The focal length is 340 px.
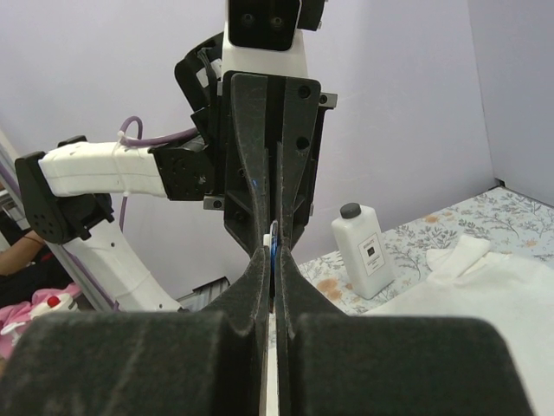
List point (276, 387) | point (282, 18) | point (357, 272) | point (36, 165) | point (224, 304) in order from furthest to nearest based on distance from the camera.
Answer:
point (357, 272) → point (36, 165) → point (282, 18) → point (224, 304) → point (276, 387)

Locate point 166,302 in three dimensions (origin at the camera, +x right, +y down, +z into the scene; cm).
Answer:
(-17.6, 14.3, 53.9)

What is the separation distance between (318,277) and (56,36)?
2.375 feet

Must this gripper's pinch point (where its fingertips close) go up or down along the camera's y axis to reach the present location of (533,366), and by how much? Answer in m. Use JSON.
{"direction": "down", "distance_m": 0.173}

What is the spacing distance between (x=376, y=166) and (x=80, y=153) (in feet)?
2.103

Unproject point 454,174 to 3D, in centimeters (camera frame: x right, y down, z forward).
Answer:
(44.9, -9.4, 85.5)

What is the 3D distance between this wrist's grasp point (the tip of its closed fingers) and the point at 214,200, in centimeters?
10.6

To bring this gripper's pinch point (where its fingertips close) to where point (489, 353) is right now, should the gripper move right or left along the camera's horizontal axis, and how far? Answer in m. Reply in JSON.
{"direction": "right", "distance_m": 0.021}

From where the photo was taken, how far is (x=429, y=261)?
0.661m

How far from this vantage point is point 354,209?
58.7cm

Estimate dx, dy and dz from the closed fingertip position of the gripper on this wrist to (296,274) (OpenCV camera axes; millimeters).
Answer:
(8, 1, -40)

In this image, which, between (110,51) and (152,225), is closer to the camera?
(110,51)

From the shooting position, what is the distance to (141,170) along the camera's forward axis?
376 mm

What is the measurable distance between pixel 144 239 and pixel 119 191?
0.467m

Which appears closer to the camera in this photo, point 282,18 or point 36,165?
point 282,18

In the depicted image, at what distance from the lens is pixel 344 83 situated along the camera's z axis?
754mm

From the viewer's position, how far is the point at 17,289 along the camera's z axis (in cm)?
83.9

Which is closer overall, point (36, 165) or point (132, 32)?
point (36, 165)

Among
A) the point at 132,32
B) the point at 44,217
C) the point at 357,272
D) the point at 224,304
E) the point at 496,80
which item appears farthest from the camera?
the point at 496,80

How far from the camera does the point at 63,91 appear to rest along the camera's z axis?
2.283 ft

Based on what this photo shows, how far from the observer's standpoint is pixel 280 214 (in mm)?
184

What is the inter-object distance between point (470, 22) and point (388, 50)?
0.619 ft

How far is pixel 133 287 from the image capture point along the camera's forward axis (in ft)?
1.649

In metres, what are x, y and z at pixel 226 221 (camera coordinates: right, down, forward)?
(-0.035, 0.007, 0.231)

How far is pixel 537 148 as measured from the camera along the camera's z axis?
2.262 ft

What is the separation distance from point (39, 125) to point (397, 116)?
791 mm

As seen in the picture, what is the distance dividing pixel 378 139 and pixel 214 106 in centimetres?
59.1
